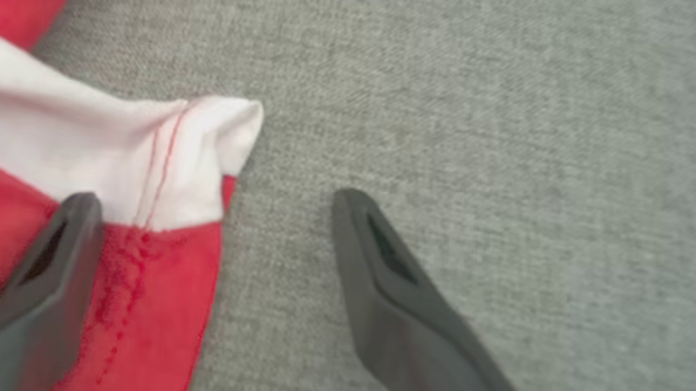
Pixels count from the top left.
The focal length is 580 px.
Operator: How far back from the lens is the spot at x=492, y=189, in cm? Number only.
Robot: 11.7
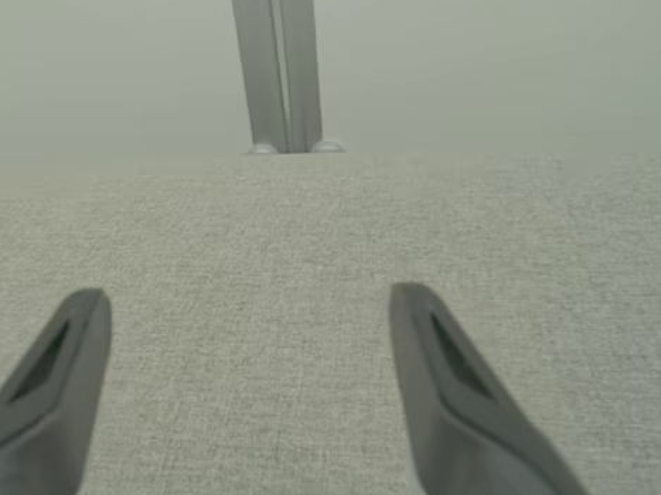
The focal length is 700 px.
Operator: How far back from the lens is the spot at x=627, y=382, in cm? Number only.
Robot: 24.2
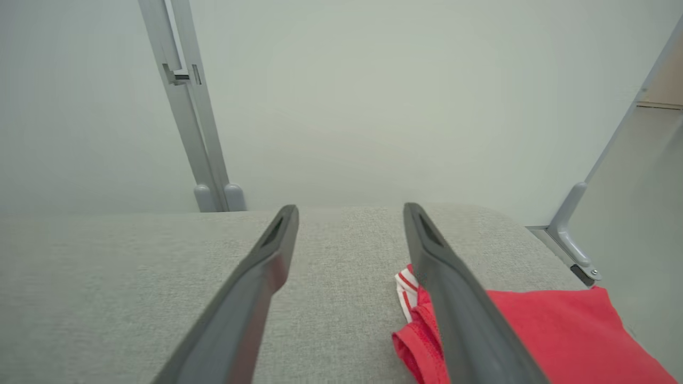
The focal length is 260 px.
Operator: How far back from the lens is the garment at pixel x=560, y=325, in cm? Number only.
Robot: 19.8
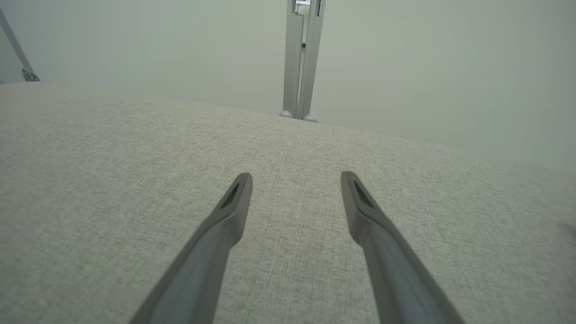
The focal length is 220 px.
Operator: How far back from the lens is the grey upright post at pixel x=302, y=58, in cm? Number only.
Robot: 52.4
